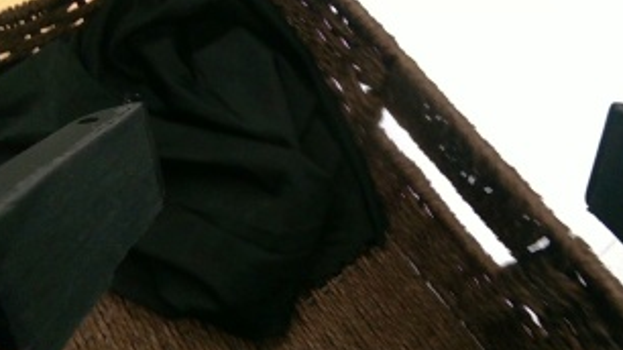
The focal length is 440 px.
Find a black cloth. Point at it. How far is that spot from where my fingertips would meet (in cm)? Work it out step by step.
Where the fingertips would meet: pixel (361, 139), depth ≈ 10.8 cm
Black cloth: pixel (188, 45), depth ≈ 20.4 cm
Forward = object depth - fingertip depth = 20.4 - 10.8 = 9.6 cm
Right of the fingertips ≈ -7.6 cm
Down from the fingertips ≈ -4.8 cm
Distance = √(forward² + right² + down²) = √(9.6² + (-7.6)² + (-4.8)²) = 13.2 cm
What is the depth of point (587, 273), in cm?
13.2
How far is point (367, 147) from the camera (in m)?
0.215
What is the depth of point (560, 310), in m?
0.153
